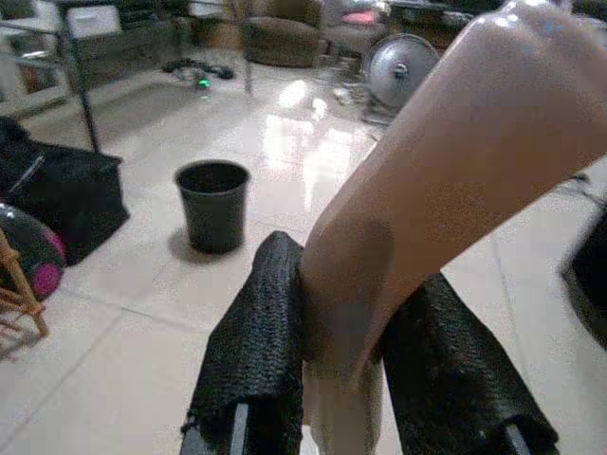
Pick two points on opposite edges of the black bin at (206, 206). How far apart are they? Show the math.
Real size ≈ 17.1 cm
Opposite edges: (184, 206), (244, 206)
Size in the image = 244 - 184 = 60 px
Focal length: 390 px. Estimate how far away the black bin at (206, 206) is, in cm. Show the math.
Distance from the camera = focal length × real size / size in the image = 390 × 17.1 / 60 = 111.2 cm
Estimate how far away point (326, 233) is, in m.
0.070
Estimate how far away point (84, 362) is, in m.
0.883
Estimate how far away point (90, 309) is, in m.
1.000
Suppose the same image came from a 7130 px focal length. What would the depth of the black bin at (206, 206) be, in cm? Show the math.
Distance from the camera = focal length × real size / size in the image = 7130 × 17.1 / 60 = 2032.1 cm
